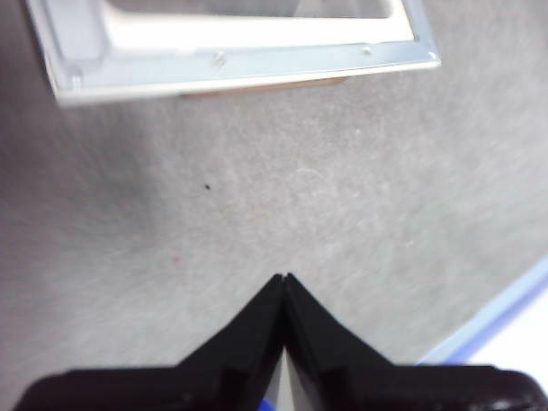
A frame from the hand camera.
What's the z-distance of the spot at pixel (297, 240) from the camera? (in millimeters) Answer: About 287 millimeters.
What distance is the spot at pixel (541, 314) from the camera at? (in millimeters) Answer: About 445 millimeters.
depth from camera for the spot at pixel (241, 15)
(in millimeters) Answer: About 295 millimeters.
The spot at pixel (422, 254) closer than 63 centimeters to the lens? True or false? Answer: True.
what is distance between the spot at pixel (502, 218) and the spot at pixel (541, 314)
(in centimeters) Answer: About 11.9 centimeters.
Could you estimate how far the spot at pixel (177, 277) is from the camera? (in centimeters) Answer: About 23.8 centimeters.
